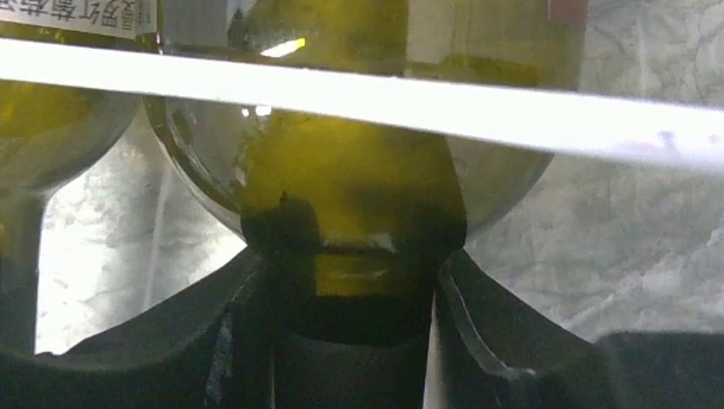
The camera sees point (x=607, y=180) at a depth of 144 millimeters.
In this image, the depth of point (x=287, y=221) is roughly 100 millimeters.
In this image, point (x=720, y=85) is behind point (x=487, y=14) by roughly 49 millimeters.
